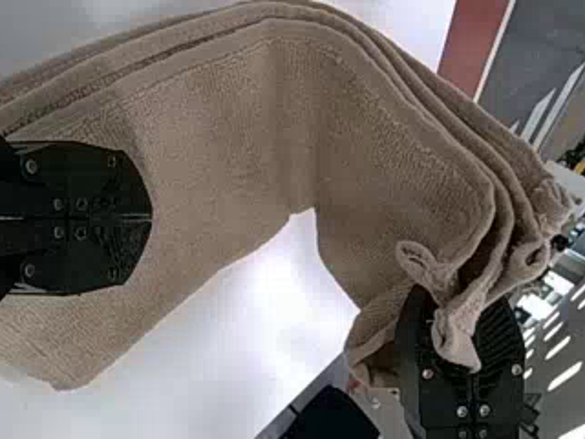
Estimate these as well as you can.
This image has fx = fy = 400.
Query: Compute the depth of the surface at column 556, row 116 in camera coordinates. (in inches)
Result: 227.5 in
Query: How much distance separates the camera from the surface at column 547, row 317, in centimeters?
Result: 1018.8 cm
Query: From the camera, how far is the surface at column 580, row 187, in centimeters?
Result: 637.6 cm
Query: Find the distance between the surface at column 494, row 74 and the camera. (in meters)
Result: 3.037 m
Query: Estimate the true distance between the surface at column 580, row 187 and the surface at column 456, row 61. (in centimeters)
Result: 538.8 cm
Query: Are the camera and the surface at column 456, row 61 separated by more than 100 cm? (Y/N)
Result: Y
